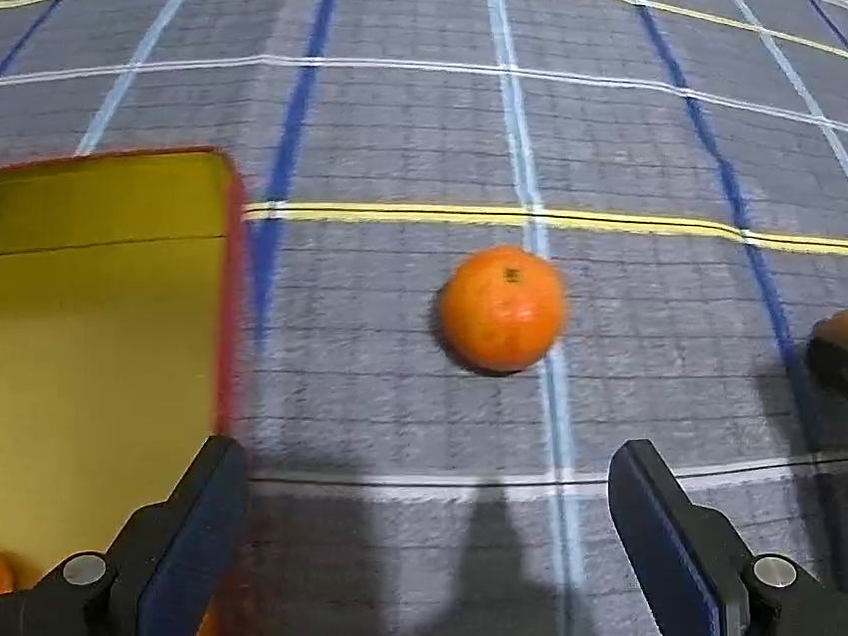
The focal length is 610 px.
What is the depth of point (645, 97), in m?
0.306
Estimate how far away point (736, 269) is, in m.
0.238
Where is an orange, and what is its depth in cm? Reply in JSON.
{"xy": [504, 308], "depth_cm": 18.6}
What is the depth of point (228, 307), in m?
0.155
